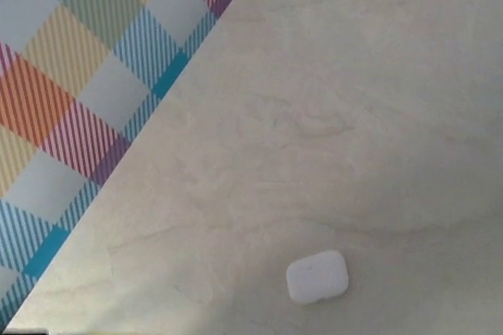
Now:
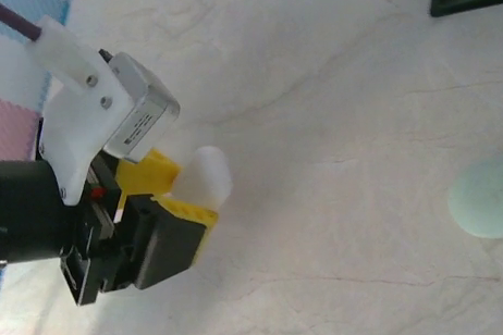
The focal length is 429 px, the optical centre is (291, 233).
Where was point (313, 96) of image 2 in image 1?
[441, 244]
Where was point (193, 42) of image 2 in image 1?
[325, 149]
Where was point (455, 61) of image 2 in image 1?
out of view
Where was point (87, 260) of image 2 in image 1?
moved
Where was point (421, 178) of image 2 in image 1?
out of view
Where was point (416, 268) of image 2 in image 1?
out of view
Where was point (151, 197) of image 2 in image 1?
moved
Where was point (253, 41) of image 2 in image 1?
[389, 175]
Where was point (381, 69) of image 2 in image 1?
out of view
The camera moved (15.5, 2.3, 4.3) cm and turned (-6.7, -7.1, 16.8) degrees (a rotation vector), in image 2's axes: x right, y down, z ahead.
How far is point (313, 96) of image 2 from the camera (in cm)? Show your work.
Same point in image 1: (441, 244)
Lens distortion: small
Corrected for the turn = (441, 244) rotated by (6.7, 7.1, -16.8) degrees = (494, 139)
Parallax in x = 494 - 313 = 181 px
Pixels from centre = 494 - 291 = 203 px
Depth = (focal length · move right - pixels from centre · move ahead) / parallax = (429 · 15.5 - 203 · 4.3) / 181 = (6649.5 - 872.9) / 181 = 5776.6 / 181 = 31.9 cm
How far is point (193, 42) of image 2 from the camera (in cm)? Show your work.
Same point in image 1: (325, 149)
Lens distortion: small
Corrected for the turn = (325, 149) rotated by (6.7, 7.1, -16.8) degrees = (346, 80)
Parallax in x = 346 - 193 = 153 px
Pixels from centre = 346 - 291 = 55 px
Depth = (focal length · move right - pixels from centre · move ahead) / parallax = (429 · 15.5 - 55 · 4.3) / 153 = (6649.5 - 236.5) / 153 = 6413 / 153 = 41.9 cm
